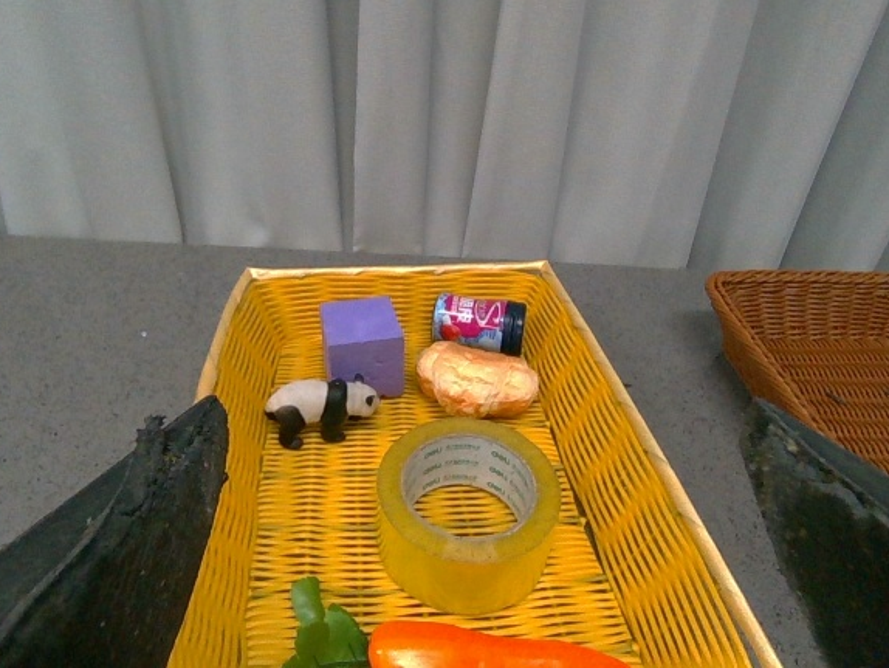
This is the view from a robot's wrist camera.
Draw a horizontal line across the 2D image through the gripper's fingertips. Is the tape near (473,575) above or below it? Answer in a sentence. In the 2D image, the tape near (473,575) is below the gripper's fingertips.
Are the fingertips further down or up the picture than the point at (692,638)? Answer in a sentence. In the picture, the fingertips appear further up.
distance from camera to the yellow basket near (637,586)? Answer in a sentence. It's 354 mm away.
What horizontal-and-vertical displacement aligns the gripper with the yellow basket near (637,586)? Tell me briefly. Roughly 114 mm to the right and 251 mm down.
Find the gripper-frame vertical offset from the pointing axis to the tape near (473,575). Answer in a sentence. The up/down offset of the tape near (473,575) from the tool axis, in the end effector's frame, is 224 mm down.
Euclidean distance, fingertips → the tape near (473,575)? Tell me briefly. Looks like 262 mm.
